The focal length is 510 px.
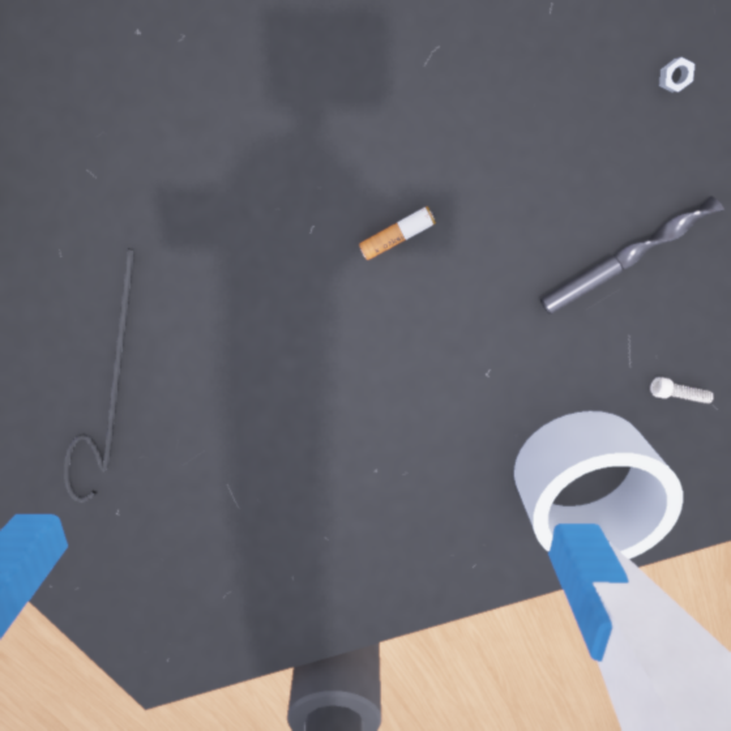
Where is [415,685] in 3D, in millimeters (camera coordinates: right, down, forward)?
(146, 934, 1492)

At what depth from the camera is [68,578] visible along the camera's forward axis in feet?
1.39

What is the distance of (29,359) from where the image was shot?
334 mm

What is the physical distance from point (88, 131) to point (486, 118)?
21.2 centimetres

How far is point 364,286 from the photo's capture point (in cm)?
31.2

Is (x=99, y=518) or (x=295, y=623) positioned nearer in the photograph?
(x=99, y=518)

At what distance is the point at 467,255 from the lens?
0.30 m

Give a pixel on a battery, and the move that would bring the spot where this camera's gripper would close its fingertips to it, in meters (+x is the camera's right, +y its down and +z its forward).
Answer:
(397, 233), offset (0.028, -0.103, 0.199)

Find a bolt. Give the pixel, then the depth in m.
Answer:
(679, 390), 0.334 m

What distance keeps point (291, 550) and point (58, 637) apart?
54.67 inches

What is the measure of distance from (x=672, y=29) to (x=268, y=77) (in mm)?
203

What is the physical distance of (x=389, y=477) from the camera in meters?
0.38

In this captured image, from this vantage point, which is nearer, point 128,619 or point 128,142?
point 128,142

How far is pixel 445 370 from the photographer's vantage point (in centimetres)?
33.7

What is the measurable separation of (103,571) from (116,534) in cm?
4.5

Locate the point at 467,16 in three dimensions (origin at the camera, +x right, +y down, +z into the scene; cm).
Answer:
(5.0, -17.1, 25.0)

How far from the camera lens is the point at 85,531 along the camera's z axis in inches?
15.77

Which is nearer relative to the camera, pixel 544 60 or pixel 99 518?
pixel 544 60

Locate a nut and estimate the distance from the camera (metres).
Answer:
[684, 77], 0.259 metres

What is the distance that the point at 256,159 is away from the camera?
0.28 meters
